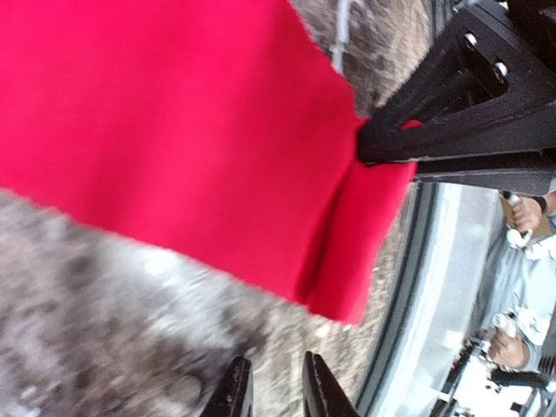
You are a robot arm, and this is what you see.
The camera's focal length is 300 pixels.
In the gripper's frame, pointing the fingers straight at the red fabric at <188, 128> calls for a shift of 2 centimeters to the left and 7 centimeters up.
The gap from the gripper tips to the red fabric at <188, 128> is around 8 centimeters.
